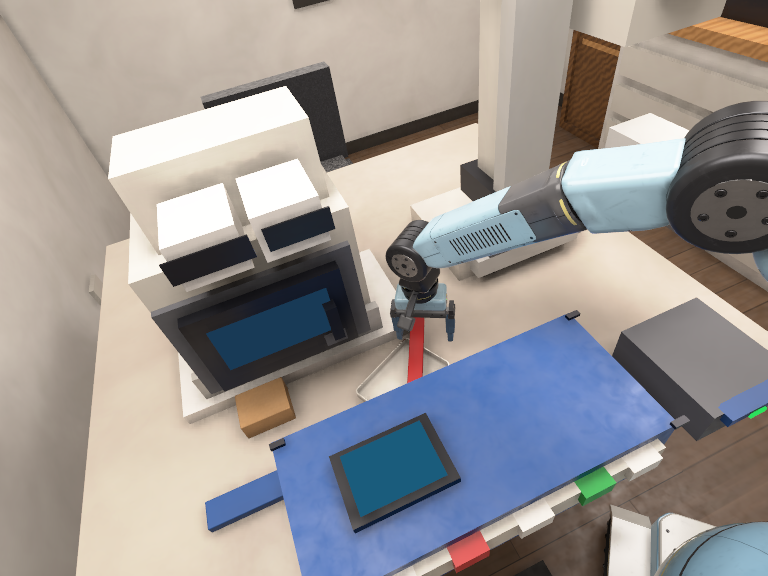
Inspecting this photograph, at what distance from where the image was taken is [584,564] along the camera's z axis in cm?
133.0

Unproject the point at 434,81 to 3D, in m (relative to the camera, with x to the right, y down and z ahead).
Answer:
(0.360, -1.473, 3.172)

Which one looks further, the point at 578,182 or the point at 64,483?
the point at 64,483

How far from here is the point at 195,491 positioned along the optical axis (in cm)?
82.2

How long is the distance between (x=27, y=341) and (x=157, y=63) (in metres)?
1.796

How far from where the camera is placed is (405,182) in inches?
57.00

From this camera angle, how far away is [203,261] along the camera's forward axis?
0.609 metres

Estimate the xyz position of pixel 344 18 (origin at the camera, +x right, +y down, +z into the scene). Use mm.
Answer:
(-239, -1634, 2697)

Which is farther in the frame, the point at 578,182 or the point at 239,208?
the point at 239,208

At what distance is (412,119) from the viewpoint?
10.812 ft

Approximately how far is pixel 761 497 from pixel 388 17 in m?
2.966

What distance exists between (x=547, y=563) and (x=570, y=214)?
1.266m

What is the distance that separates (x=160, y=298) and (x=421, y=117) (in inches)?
115.73

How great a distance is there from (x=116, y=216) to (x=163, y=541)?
93.88 inches

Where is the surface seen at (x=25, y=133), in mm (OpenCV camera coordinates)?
(-1541, -664, 1912)

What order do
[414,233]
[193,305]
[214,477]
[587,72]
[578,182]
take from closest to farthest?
[578,182]
[193,305]
[414,233]
[214,477]
[587,72]

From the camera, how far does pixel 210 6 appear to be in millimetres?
2411

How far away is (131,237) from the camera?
2.649 feet

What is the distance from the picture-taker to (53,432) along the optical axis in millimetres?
1349

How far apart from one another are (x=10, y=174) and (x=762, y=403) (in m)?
2.306

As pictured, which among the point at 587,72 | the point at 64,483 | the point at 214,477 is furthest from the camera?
the point at 587,72

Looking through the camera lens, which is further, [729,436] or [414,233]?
[729,436]

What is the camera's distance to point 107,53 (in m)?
2.371
